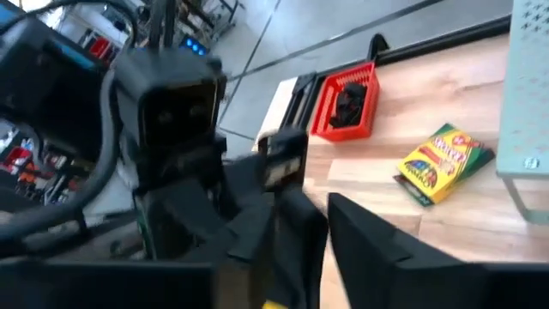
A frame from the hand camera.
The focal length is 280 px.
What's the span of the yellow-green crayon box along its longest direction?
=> 11.0cm
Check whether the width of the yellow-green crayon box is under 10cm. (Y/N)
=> Y
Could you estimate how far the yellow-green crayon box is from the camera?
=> 38.2cm
